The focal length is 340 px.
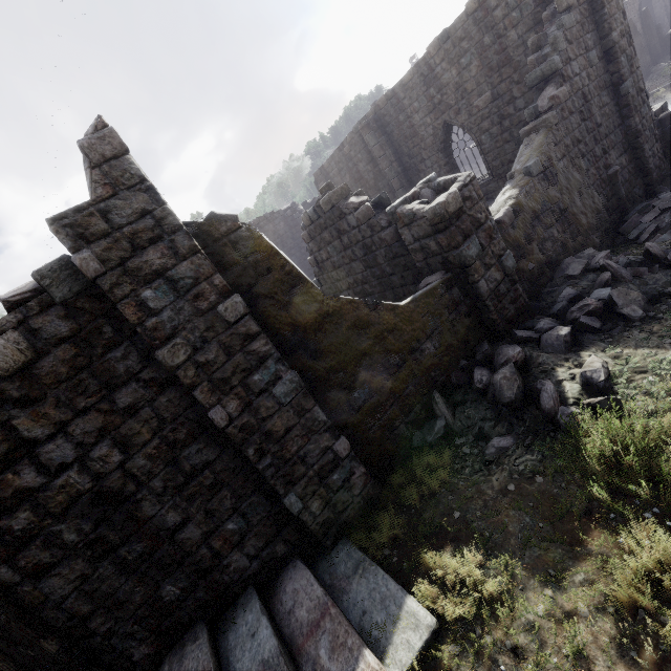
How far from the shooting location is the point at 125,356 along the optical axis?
176 inches

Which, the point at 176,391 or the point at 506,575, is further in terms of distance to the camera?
the point at 176,391

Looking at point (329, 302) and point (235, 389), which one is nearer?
point (235, 389)

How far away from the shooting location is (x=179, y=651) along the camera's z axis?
4.57m

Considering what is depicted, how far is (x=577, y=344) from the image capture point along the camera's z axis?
6672 mm

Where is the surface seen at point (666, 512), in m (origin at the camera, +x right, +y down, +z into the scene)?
(3.63, 1.94, 3.68)

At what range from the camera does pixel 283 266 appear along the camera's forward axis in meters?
5.48

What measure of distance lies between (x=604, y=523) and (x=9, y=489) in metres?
6.89

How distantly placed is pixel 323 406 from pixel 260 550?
242 cm

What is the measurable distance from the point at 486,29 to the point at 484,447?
15.0 meters

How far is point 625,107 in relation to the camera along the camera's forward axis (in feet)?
35.6

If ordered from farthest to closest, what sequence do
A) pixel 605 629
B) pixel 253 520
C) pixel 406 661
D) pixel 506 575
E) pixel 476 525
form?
1. pixel 253 520
2. pixel 476 525
3. pixel 506 575
4. pixel 406 661
5. pixel 605 629

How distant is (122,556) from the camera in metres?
4.45

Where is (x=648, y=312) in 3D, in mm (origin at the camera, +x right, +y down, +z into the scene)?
(6151, -443, 6594)

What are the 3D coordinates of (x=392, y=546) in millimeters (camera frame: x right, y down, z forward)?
(864, 3193, 5070)

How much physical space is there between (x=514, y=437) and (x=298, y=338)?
13.0ft

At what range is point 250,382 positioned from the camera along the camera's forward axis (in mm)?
4922

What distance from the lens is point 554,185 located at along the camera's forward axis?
9188 mm

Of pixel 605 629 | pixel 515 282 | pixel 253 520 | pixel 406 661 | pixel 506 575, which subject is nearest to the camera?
pixel 605 629

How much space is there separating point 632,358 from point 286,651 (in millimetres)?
6958

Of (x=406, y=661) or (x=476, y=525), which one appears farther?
(x=476, y=525)

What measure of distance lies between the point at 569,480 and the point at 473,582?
189 centimetres

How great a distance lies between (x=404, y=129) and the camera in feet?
56.4
